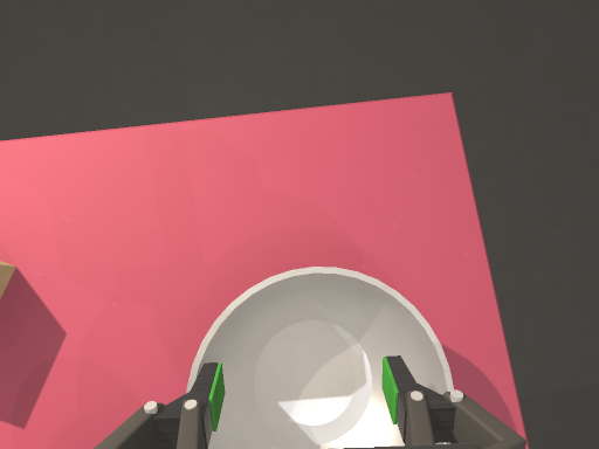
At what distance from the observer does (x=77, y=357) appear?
0.22 m

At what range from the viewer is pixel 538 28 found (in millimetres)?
1269

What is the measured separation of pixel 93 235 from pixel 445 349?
0.699 feet

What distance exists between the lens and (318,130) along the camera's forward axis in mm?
246

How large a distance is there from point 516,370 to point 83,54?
152.0cm

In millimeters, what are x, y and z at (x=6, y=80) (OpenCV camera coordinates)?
(-835, -412, 1131)

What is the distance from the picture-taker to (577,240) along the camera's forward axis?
1.16 m

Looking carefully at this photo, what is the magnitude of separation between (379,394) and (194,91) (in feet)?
3.66

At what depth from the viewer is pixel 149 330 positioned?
22.1 cm

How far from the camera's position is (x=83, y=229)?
22.8 cm

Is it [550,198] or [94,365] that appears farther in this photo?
[550,198]

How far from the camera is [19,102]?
1122 mm

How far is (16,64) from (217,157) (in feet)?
4.11

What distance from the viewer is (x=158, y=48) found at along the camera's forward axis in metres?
1.18

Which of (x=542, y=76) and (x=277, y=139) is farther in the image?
(x=542, y=76)

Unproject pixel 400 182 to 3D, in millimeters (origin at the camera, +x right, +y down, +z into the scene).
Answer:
(62, -26, 244)

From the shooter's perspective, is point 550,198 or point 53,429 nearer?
point 53,429

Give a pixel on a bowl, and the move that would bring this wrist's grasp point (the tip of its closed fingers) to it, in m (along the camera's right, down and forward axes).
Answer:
(316, 361), offset (0.008, 0.008, 0.041)
